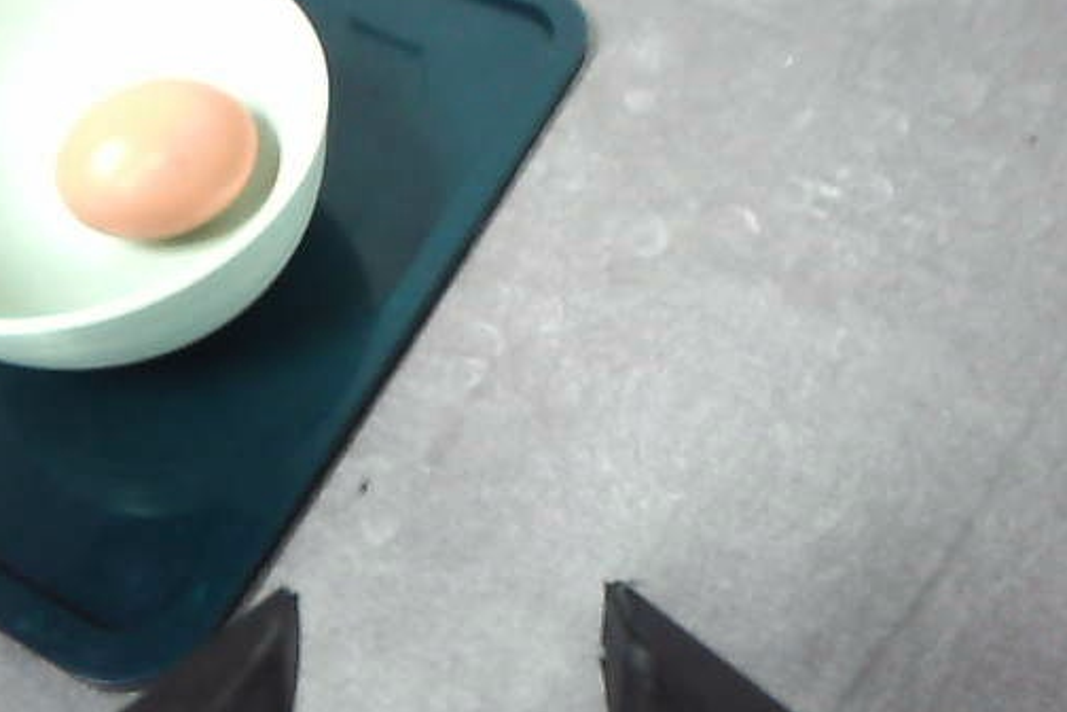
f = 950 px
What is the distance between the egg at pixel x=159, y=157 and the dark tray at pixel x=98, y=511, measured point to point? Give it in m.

About 0.098 meters.

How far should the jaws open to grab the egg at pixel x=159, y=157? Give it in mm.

About 56 millimeters.

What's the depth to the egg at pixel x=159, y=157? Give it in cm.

About 26.6 centimeters.

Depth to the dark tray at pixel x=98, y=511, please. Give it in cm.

About 25.7 centimeters.

